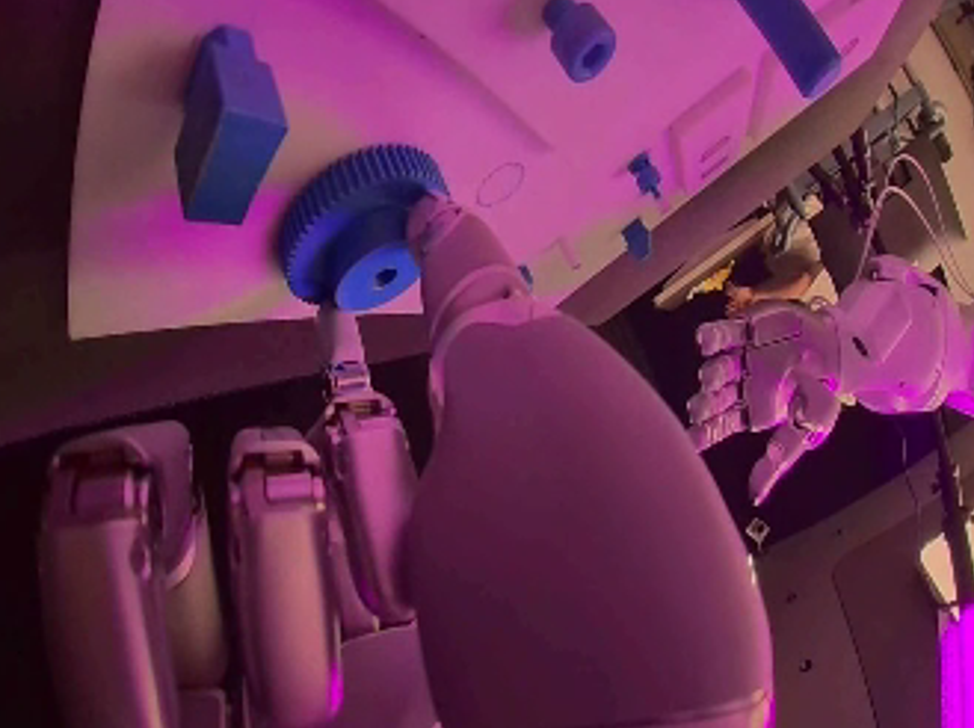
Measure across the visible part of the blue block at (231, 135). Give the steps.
True size ≈ 3.0 cm
Edges: (217, 223), (248, 34)
Apparent size = √((248 − 217)² + (223 − 34)²) = 192 px
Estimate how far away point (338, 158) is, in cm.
10.3
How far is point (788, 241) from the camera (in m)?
1.186
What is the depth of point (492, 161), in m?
0.140
